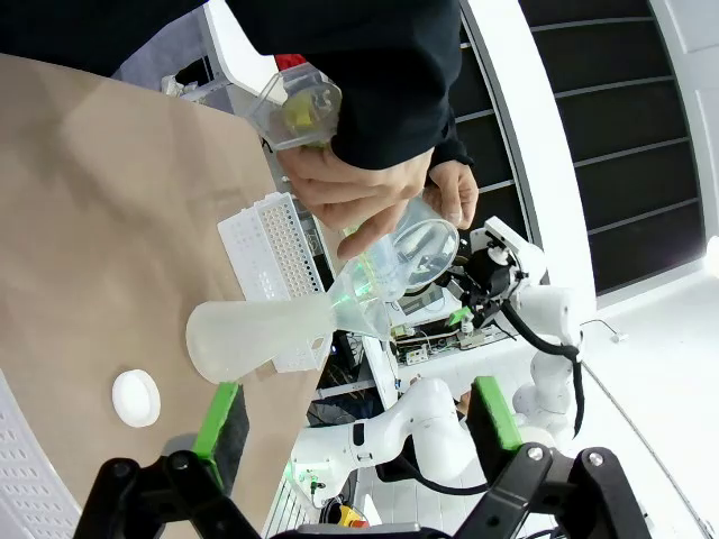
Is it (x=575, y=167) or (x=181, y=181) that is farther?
(x=575, y=167)

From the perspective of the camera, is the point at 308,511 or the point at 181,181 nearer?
the point at 181,181

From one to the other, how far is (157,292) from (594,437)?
332.9 centimetres

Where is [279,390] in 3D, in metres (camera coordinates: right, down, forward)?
(-0.129, 0.186, 0.643)

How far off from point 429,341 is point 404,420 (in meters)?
4.200

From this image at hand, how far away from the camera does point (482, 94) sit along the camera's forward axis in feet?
12.259

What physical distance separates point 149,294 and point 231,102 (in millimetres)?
3239

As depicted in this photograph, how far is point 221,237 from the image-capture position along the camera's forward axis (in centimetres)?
59.9

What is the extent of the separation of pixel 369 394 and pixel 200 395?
2.296m

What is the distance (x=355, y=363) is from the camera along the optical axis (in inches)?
108.87

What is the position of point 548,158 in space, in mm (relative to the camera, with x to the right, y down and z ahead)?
(1956, -1211, 3731)

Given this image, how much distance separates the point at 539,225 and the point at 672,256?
1.962 meters

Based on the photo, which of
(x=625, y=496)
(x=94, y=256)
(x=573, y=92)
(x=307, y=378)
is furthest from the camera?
(x=573, y=92)

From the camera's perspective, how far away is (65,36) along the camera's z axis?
10.66 inches

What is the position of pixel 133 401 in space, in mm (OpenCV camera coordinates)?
(-200, 111, 313)

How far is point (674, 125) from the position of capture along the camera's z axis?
11.315 feet

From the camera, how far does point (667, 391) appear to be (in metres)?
2.614

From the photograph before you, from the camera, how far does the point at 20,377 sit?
0.209m

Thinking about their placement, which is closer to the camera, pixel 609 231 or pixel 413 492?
pixel 413 492

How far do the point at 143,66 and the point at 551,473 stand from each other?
2.545 metres

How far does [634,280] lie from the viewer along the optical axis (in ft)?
13.296

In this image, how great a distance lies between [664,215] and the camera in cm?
378.4

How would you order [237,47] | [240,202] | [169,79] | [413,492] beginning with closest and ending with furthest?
[240,202] → [237,47] → [169,79] → [413,492]
